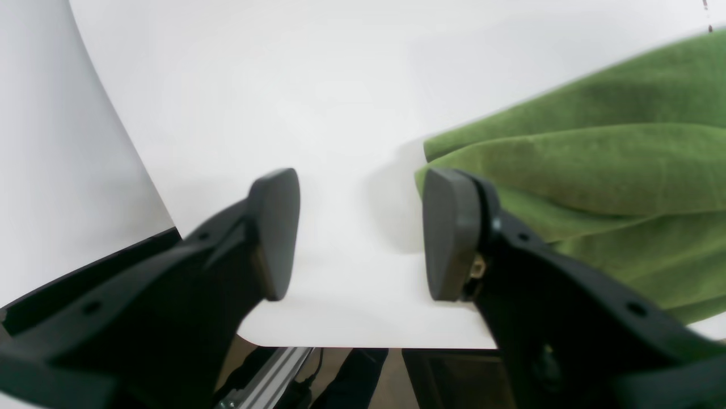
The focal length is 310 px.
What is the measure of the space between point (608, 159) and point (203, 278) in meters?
0.18

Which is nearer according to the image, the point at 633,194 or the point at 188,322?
the point at 188,322

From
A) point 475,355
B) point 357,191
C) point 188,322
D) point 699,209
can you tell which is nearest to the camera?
point 188,322

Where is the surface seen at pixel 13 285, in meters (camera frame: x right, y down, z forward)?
(-0.408, 0.089, 0.343)

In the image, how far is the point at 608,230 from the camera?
0.530 ft

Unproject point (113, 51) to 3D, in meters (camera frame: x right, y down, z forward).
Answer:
(-0.240, -0.146, 0.285)

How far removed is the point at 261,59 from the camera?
22.6cm

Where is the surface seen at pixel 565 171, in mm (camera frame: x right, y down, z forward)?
(101, -19, 158)

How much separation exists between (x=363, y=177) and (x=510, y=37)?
12.0 cm

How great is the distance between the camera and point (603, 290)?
0.06m

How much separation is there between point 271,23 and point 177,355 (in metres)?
0.22

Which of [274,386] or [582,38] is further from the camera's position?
[274,386]

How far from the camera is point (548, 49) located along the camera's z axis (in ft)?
0.50

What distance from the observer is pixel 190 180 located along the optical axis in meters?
0.31

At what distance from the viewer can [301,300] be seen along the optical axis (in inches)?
11.87

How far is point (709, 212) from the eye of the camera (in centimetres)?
14.1

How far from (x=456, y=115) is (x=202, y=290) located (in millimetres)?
162

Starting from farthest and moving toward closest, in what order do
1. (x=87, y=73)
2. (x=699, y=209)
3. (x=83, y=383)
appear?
(x=87, y=73) → (x=699, y=209) → (x=83, y=383)

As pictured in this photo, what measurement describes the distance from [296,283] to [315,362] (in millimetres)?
544

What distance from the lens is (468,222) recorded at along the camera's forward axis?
3.16 inches

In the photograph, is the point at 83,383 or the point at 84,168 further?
the point at 84,168

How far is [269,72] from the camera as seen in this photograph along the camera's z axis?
227mm

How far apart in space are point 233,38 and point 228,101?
1.92 inches
